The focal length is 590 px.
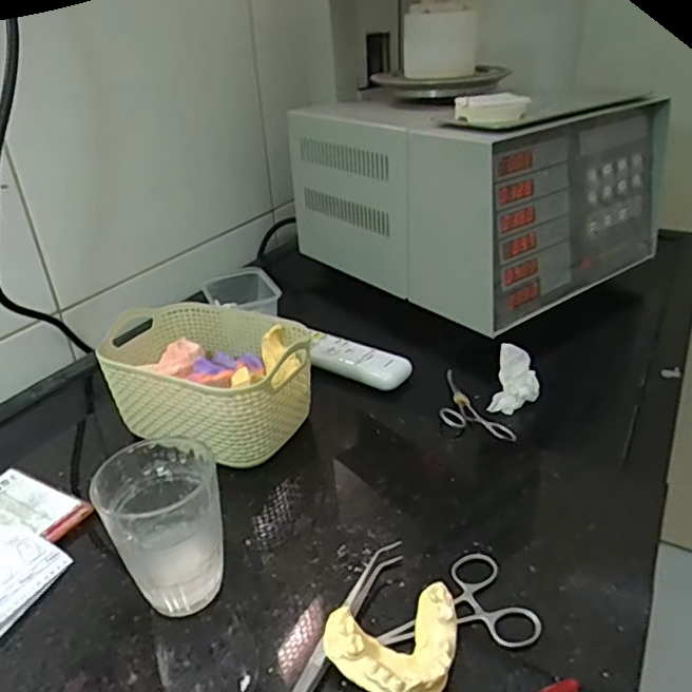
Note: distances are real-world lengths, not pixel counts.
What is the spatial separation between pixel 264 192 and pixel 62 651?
2.418 feet

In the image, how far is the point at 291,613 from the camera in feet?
1.174

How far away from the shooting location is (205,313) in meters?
0.571

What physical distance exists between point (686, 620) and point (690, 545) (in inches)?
7.43

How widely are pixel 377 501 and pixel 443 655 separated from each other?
136 mm

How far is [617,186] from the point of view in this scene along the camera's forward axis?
71.5 centimetres

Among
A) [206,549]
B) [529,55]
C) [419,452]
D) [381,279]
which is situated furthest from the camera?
[529,55]

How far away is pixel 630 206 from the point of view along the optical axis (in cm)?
73.1

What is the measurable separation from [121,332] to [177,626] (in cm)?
26.4

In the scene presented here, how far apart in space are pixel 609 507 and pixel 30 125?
0.621 metres

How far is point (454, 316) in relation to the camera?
649 mm

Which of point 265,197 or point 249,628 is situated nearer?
point 249,628

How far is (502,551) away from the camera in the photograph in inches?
15.18

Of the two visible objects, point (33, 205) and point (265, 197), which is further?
point (265, 197)

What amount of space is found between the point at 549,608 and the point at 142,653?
237 mm

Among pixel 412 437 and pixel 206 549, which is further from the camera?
pixel 412 437

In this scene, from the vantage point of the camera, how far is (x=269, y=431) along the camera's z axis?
46.3 centimetres

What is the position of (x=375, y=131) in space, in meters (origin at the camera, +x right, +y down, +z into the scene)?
(0.032, -0.237, 0.656)

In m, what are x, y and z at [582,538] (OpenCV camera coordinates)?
(0.157, 0.127, 0.393)

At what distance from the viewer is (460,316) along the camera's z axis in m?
0.643

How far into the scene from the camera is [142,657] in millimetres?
337

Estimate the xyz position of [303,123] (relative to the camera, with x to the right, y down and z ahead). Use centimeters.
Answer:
(-5.4, -28.2, 75.4)

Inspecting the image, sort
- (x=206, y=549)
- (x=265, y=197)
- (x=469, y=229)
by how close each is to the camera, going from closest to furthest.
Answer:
(x=206, y=549) < (x=469, y=229) < (x=265, y=197)
